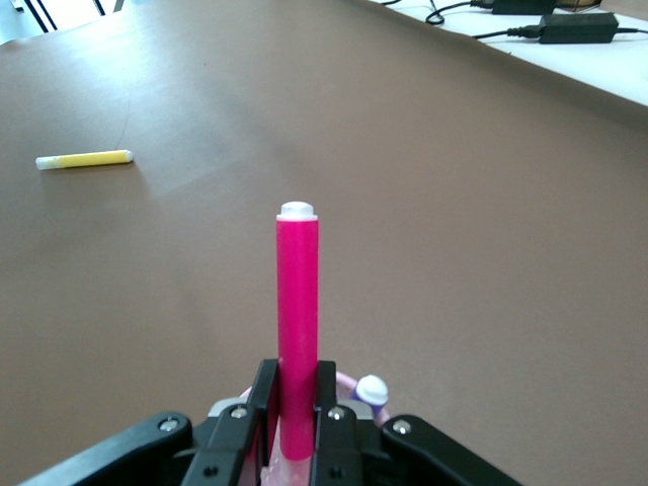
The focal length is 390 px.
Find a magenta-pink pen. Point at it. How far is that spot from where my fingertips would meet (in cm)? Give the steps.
Where the fingertips would meet: at (300, 387), depth: about 16.4 cm
Magenta-pink pen: at (298, 225), depth: about 13.7 cm
Ahead = object depth - fingertip depth = 13.7 - 16.4 = -2.7 cm
Right of the fingertips: about 0.1 cm
Down from the fingertips: about -6.6 cm
Distance = sqrt(ahead^2 + right^2 + down^2) = sqrt((-2.7)^2 + 0.1^2 + (-6.6)^2) = 7.1 cm
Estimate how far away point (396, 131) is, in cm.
50.6
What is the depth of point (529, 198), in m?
0.405
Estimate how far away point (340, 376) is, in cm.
22.6
